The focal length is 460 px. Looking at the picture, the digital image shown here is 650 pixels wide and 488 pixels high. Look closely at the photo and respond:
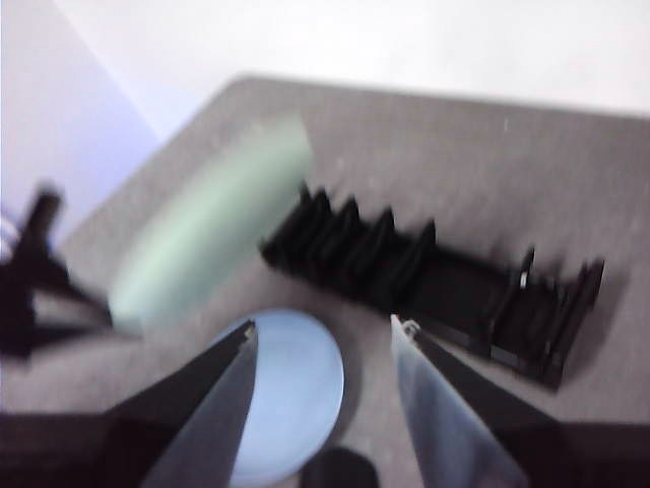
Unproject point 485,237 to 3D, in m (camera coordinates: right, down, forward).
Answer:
(0.195, -0.006, 0.585)

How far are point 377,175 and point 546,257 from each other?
11.03 inches

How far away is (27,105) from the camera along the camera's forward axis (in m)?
1.247

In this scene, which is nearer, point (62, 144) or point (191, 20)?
point (191, 20)

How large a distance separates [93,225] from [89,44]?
2.604ft

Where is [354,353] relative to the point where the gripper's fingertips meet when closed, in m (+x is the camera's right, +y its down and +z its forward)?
(0.026, 0.106, 0.412)

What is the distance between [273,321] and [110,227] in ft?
1.454

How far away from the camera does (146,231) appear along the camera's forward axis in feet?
2.648

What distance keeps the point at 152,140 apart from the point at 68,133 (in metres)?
0.269

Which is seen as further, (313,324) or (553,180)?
(553,180)

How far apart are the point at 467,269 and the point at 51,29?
4.247 ft

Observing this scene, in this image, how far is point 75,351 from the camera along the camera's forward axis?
685 millimetres

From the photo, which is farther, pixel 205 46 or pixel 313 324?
pixel 205 46

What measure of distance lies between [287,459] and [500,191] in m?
0.426

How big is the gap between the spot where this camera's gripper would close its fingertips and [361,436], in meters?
0.396

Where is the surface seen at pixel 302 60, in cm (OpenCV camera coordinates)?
(-6.2, -36.5, 92.0)

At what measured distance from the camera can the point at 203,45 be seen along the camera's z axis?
106.0cm

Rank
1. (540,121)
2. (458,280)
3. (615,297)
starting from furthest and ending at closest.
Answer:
1. (540,121)
2. (458,280)
3. (615,297)

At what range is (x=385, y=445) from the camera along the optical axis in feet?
1.549

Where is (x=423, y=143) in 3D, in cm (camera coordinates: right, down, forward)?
(14.2, -15.6, 72.6)

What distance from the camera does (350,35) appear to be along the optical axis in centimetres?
80.4

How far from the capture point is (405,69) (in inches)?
31.19

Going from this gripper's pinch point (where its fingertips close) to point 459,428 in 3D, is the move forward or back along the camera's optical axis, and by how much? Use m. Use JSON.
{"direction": "back", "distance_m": 0.046}

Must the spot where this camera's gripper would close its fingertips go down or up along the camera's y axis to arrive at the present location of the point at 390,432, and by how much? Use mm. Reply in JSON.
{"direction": "down", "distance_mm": 172}

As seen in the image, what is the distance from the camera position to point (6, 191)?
4.159 feet

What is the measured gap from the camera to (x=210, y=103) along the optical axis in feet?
3.348

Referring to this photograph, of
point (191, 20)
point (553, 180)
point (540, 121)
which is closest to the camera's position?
point (553, 180)
